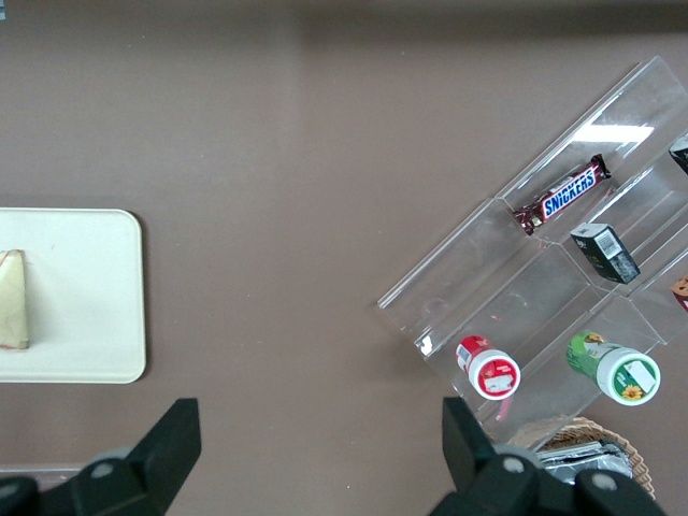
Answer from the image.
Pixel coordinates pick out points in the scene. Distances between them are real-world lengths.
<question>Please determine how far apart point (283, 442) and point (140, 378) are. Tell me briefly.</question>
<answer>~22.8 centimetres</answer>
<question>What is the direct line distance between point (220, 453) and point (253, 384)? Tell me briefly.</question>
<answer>11.6 centimetres</answer>
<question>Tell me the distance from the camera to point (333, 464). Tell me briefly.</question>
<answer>Looks like 63.6 centimetres.</answer>
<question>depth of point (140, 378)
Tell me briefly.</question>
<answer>Approximately 62.5 centimetres.</answer>
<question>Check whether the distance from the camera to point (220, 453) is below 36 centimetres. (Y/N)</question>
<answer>N</answer>
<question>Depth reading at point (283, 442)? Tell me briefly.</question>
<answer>Looks like 63.3 centimetres.</answer>
